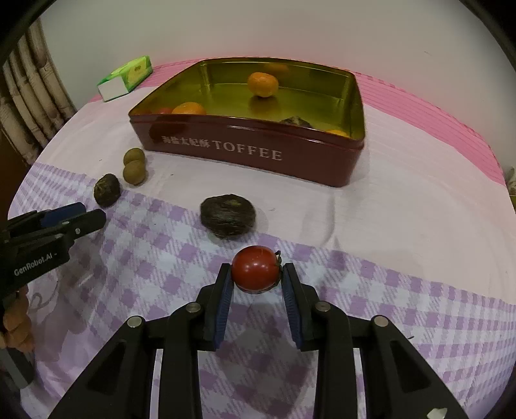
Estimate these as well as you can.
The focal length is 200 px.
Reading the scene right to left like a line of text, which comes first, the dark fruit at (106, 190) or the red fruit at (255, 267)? the red fruit
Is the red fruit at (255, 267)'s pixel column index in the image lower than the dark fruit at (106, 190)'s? no
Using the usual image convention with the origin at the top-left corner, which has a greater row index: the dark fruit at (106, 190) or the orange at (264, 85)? the dark fruit
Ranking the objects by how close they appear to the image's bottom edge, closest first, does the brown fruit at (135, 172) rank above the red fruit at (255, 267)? no
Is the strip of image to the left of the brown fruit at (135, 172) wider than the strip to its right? no
